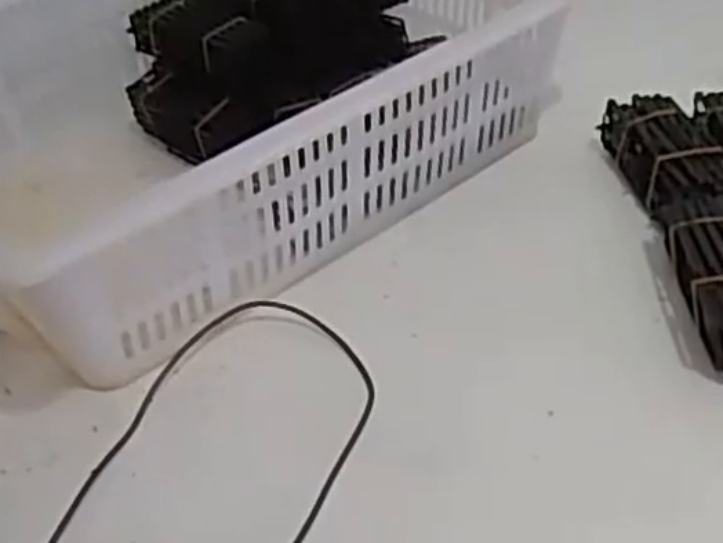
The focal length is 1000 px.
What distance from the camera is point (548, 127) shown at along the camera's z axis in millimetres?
825

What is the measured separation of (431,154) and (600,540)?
311 millimetres

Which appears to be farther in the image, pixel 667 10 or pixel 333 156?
pixel 667 10

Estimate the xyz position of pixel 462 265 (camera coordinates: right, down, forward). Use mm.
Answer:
(70, -4, 696)

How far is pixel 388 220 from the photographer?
72.7cm

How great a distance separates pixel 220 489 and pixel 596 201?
0.35 meters

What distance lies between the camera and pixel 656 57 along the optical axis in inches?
35.30

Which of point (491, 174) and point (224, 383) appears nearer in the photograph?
point (224, 383)

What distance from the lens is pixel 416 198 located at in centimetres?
73.8

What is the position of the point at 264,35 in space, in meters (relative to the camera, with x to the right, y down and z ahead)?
(-0.080, -0.195, 0.819)

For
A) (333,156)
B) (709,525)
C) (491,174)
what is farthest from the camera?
(491,174)

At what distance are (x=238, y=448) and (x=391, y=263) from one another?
18.8cm

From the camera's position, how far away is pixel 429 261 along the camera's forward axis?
2.307 ft

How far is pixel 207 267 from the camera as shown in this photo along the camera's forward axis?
623mm

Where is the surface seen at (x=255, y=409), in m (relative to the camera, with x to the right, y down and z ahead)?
(-0.063, 0.083, 0.604)

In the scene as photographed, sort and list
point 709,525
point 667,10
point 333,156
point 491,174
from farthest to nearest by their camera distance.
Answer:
point 667,10 > point 491,174 > point 333,156 > point 709,525

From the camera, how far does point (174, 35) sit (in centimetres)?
84.7

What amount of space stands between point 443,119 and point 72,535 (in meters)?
0.37

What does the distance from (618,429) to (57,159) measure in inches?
21.25

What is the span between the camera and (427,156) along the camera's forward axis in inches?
28.39

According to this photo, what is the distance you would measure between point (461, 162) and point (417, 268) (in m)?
0.10

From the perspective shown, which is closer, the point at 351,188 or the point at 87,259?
the point at 87,259

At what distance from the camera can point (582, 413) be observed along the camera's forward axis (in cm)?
58.0
